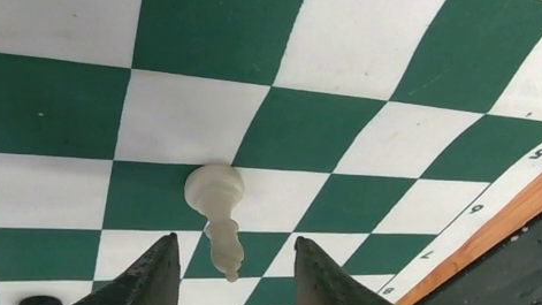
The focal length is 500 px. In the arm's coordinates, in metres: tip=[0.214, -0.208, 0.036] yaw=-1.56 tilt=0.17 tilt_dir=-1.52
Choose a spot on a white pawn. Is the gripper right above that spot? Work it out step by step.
White pawn: pixel (213, 183)
Going straight down, the gripper lands at: (234, 235)
Offset right in the image ≈ -0.004 m
Offset up in the image ≈ 0.006 m
Image right, in the arm's axes = (cos(yaw), sin(yaw)) = (cos(-1.56), sin(-1.56)) = (0.011, -1.000)
Image up, in the arm's axes = (-sin(yaw), cos(yaw)) = (1.000, 0.011)
Move = offset right × image right + offset up × image up = -0.004 × (0.011, -1.000) + 0.006 × (1.000, 0.011) = (0.006, 0.004) m
Target = tip + move = (0.214, -0.208) + (0.006, 0.004) = (0.220, -0.204) m
Distance to move = √(0.006² + 0.004²) = 0.007 m
Lined up (within 0.02 m)? 0.007 < 0.02, so yes
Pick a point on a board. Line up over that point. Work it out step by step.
Board: pixel (14, 59)
Going straight down, the gripper lands at: (234, 235)
Offset right in the image ≈ -0.048 m
Offset up in the image ≈ 0.057 m
Image right, in the arm's axes = (cos(yaw), sin(yaw)) = (cos(-1.56), sin(-1.56)) = (0.011, -1.000)
Image up, in the arm's axes = (-sin(yaw), cos(yaw)) = (1.000, 0.011)
Move = offset right × image right + offset up × image up = -0.048 × (0.011, -1.000) + 0.057 × (1.000, 0.011) = (0.056, 0.049) m
Target = tip + move = (0.214, -0.208) + (0.056, 0.049) = (0.270, -0.159) m
Distance to move = √(0.056² + 0.049²) = 0.074 m
Lined up already (within 0.02 m)? 0.074 ≥ 0.02, so no
